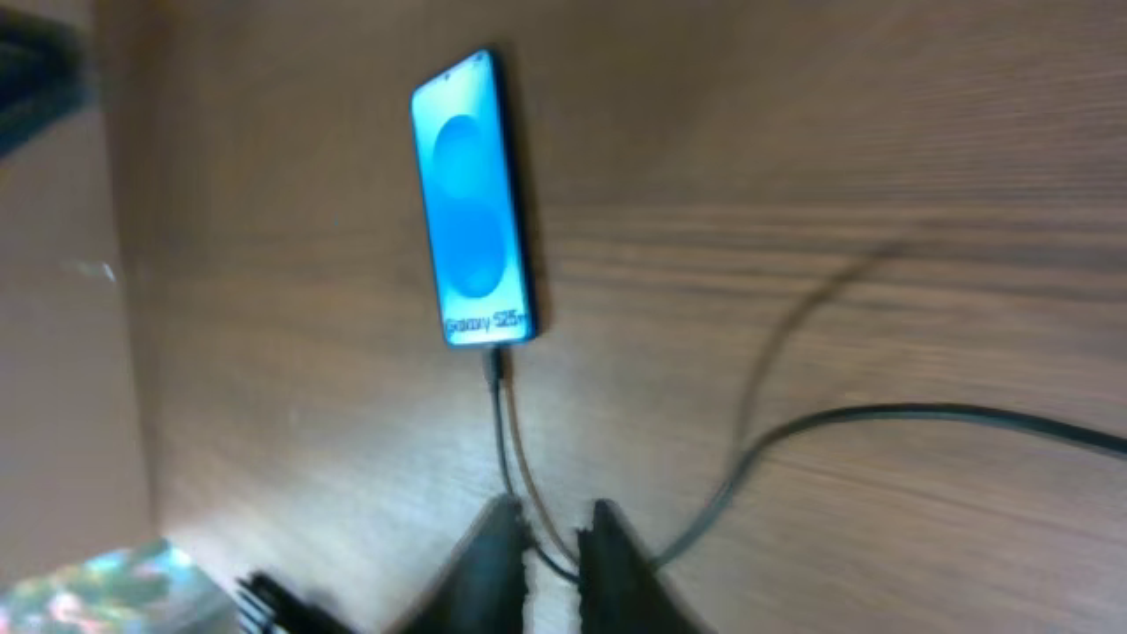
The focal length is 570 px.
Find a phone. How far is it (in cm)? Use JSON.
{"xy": [455, 103], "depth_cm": 32.0}
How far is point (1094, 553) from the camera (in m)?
0.177
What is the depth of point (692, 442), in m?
0.261
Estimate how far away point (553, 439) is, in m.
0.315
